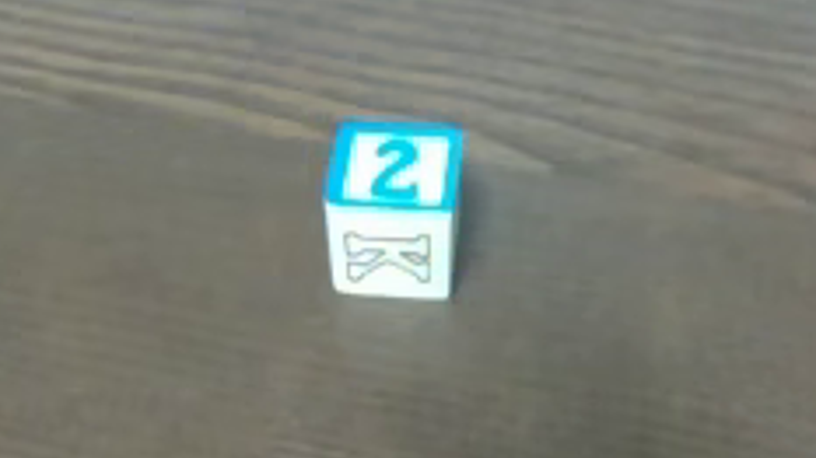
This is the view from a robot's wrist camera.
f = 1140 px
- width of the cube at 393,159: 3 centimeters
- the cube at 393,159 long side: 4 centimeters
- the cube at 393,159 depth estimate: 26 centimeters
